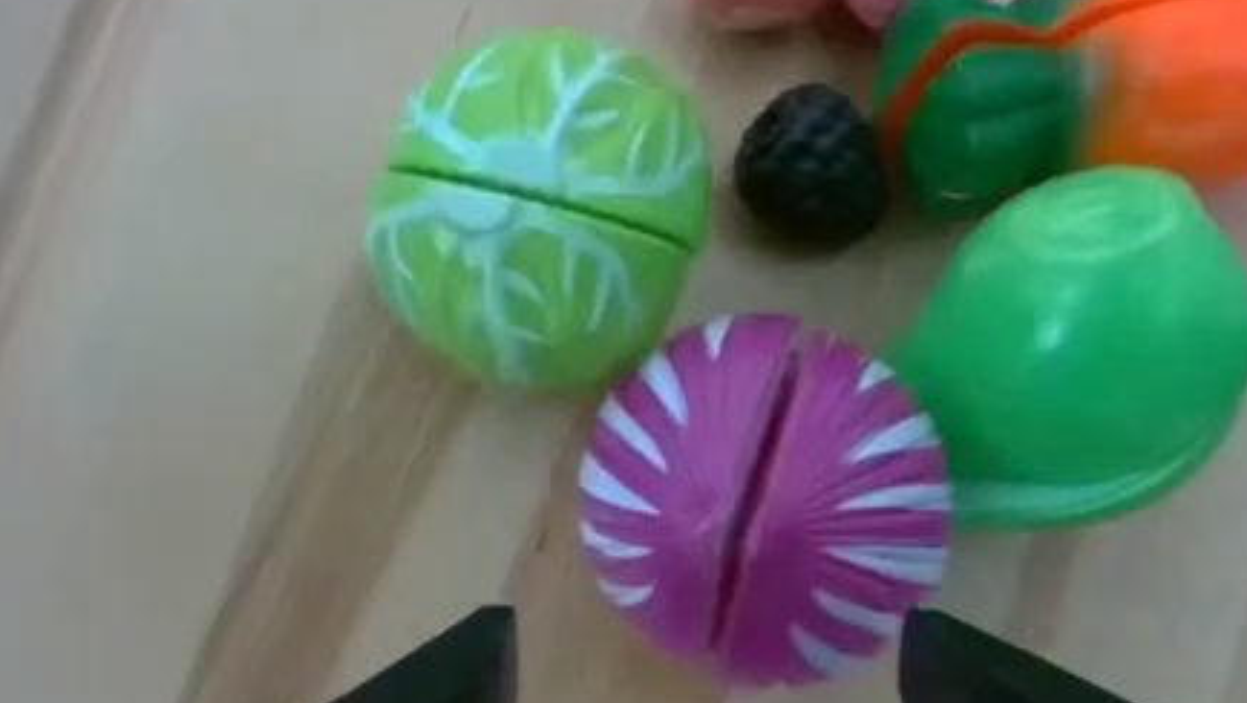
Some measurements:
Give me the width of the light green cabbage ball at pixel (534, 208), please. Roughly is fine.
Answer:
~4 centimetres
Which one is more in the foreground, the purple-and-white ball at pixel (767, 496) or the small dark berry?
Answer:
the purple-and-white ball
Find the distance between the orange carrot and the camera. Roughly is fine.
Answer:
~14 centimetres
